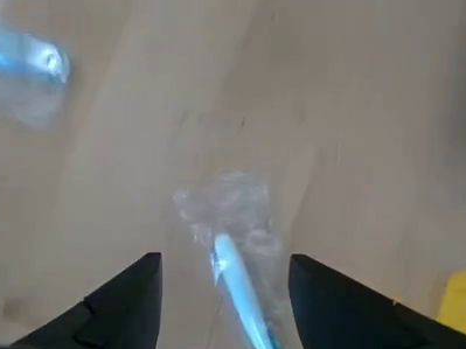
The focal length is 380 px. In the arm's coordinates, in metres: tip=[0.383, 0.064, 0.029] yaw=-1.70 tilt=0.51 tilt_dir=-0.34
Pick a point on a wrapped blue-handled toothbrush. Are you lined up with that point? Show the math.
Wrapped blue-handled toothbrush: at (245, 306)
Going straight down, the gripper lands at: (209, 267)
Offset right in the picture ≈ 0.015 m
Offset up in the picture ≈ -0.014 m
Picture right, in the arm's axes = (cos(yaw), sin(yaw)) = (cos(-1.70), sin(-1.70)) = (-0.129, -0.992)
Picture up, in the arm's axes = (-sin(yaw), cos(yaw)) = (0.992, -0.129)
Move = offset right * picture right + offset up * picture up = 0.015 * (-0.129, -0.992) + (-0.014) * (0.992, -0.129) = (-0.016, -0.013) m
New position = tip + move = (0.383, 0.064) + (-0.016, -0.013) = (0.367, 0.051) m
Distance to move = sqrt((-0.016)^2 + (-0.013)^2) = 0.021 m
Lined up (within 0.02 m)? 0.021 >= 0.02, so no
